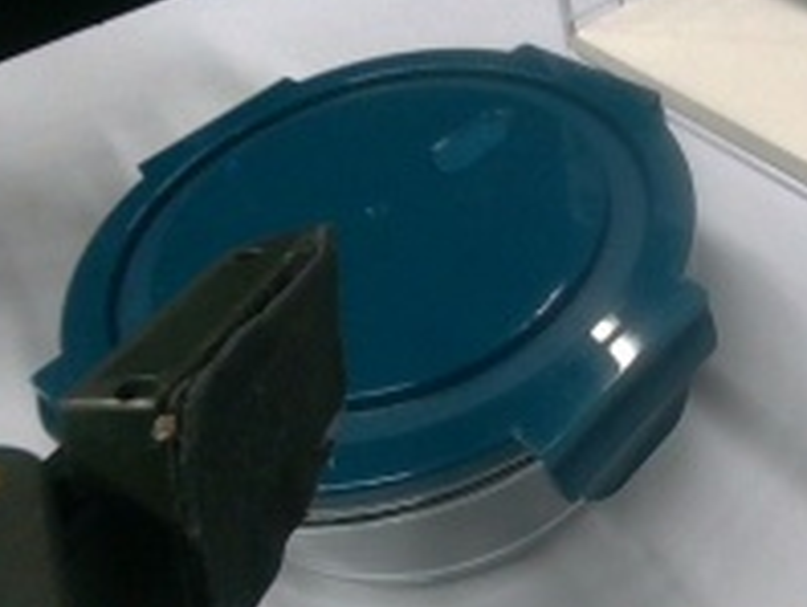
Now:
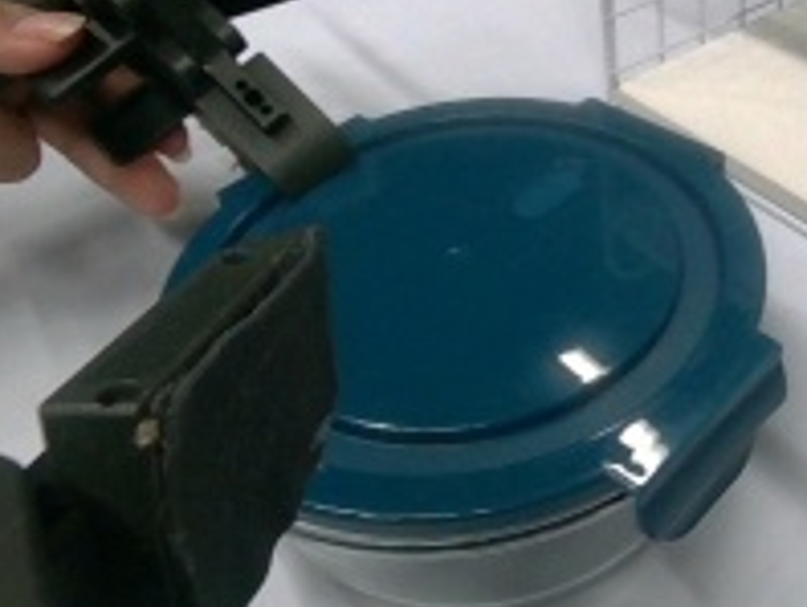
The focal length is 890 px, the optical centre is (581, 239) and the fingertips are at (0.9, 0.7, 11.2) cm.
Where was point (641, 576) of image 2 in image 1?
[581, 536]
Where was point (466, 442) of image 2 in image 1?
[379, 407]
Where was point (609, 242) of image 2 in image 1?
[533, 192]
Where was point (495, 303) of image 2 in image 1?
[412, 262]
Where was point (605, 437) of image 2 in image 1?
[517, 397]
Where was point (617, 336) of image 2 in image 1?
[536, 289]
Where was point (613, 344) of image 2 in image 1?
[531, 298]
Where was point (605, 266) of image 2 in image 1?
[527, 217]
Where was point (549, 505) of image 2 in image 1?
[461, 469]
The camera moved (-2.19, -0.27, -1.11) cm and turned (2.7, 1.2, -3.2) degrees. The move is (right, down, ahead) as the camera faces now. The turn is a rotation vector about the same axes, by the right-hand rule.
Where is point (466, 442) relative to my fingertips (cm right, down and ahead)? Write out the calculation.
In image 1: (379, 407)
Lens distortion: small
With the camera's turn undone = (379, 407) rotated by (-2.7, -1.2, 3.2) degrees = (347, 440)
Shift in x = 347 - 466 = -119 px
Pixels from centre = 347 - 581 = -234 px
Depth = (focal length * move right - pixels from centre * move ahead) / shift = (890 * (-2.19) - (-234) * (-1.11)) / (-119) = (-1949.1 - 259.74) / (-119) = -2208.84 / (-119) = 18.6 cm
Right of the camera = (x - centre x) * depth / focal length = (466 - 581) * 18.6 / 890 = -2.4 cm
Down from the camera = (y - centre y) * depth / focal length = (442 - 239) * 18.6 / 890 = 4.2 cm
From the fingertips = (right, down, depth) - fingertips = (-2.4, 4.2, 18.6) - (0.9, 0.7, 11.2) = (-3.3, 3.5, 7.4) cm
Between the fingers? no
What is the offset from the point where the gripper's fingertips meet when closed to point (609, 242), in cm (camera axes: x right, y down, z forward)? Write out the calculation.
In image 1: (533, 192)
Lens distortion: small
With the camera's turn undone = (533, 192) rotated by (-2.7, -1.2, 3.2) degrees = (516, 231)
Shift in x = 516 - 609 = -93 px
Pixels from centre = 516 - 581 = -65 px
Depth = (focal length * move right - pixels from centre * move ahead) / shift = (890 * (-2.19) - (-65) * (-1.11)) / (-93) = (-1949.1 - 72.15) / (-93) = -2021.25 / (-93) = 21.7 cm
Right of the camera = (x - centre x) * depth / focal length = (609 - 581) * 21.7 / 890 = 0.7 cm
Down from the camera = (y - centre y) * depth / focal length = (242 - 239) * 21.7 / 890 = 0.1 cm
From the fingertips = (right, down, depth) - fingertips = (0.7, 0.1, 21.7) - (0.9, 0.7, 11.2) = (-0.2, -0.6, 10.5) cm
Between the fingers? no
